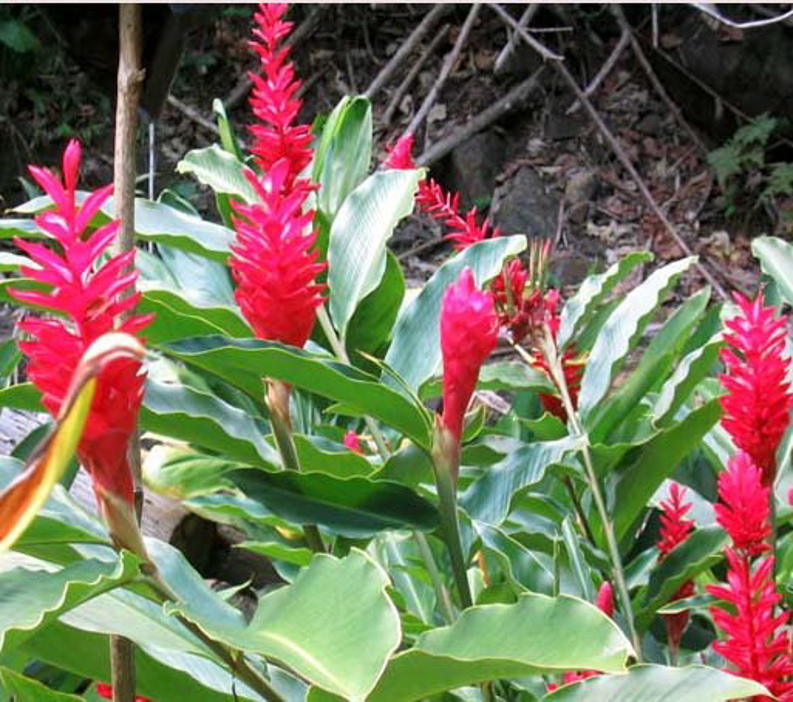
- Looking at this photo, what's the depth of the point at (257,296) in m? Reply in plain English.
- I'd estimate 1.39 m.
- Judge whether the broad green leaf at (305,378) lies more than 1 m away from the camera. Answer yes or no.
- Yes.
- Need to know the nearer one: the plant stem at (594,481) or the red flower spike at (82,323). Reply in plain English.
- Closer: the red flower spike
